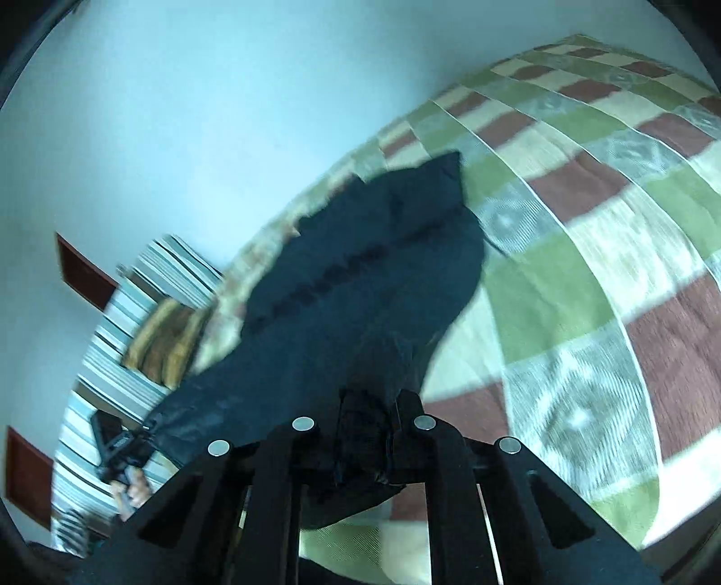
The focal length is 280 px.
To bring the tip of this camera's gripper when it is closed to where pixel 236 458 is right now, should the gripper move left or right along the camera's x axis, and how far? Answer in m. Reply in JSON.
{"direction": "left", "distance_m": 0.039}

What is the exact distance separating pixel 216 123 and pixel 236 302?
2.239ft

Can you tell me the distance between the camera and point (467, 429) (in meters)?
0.180

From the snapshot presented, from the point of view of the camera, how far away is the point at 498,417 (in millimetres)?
168

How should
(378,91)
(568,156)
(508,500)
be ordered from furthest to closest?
(378,91) → (568,156) → (508,500)

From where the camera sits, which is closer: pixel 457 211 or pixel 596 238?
pixel 596 238

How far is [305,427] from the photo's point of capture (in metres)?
0.077

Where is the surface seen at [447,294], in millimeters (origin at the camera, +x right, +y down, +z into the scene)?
(79, -6, 256)

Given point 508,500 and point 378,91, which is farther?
point 378,91

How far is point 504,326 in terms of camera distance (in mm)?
204

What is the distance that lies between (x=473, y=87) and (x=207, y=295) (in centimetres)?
142.7

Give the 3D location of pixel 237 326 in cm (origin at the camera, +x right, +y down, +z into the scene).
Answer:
(-33.6, 6.5, 67.5)

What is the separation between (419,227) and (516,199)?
4.88 inches

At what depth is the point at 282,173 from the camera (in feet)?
3.011

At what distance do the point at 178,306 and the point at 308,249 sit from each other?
95.7 cm

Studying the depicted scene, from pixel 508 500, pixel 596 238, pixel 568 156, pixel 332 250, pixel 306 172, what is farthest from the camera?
pixel 306 172

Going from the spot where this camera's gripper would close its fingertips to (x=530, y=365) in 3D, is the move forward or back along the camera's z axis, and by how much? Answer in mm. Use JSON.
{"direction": "forward", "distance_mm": 42}

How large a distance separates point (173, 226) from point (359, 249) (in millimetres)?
1286

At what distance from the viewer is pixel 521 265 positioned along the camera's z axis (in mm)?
220

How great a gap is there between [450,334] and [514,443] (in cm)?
17.6

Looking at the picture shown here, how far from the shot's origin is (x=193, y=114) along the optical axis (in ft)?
2.364

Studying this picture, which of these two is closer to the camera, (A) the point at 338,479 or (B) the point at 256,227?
(A) the point at 338,479

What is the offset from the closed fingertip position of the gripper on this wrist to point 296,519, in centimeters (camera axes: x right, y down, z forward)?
(-1.7, 1.4, -8.2)

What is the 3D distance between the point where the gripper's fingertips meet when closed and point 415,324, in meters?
0.130

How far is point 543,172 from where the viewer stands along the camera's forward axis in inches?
9.93

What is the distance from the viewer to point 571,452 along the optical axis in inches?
4.59

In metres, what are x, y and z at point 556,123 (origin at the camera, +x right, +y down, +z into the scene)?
(0.281, -0.260, 0.267)
